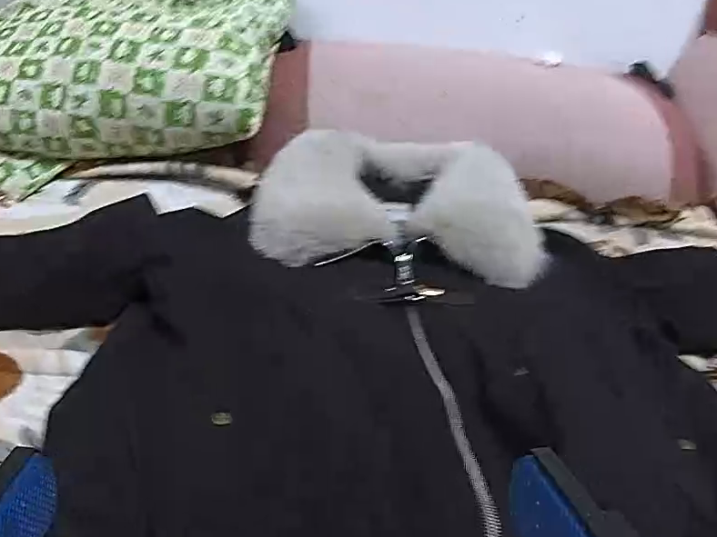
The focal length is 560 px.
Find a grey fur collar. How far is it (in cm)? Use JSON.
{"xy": [316, 208], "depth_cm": 60.5}
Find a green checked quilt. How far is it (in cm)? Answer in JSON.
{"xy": [118, 52], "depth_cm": 68.7}
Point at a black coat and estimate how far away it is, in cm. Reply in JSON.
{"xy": [260, 442], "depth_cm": 33.4}
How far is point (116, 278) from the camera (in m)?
0.491
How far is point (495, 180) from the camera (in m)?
0.644
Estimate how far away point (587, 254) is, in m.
0.586
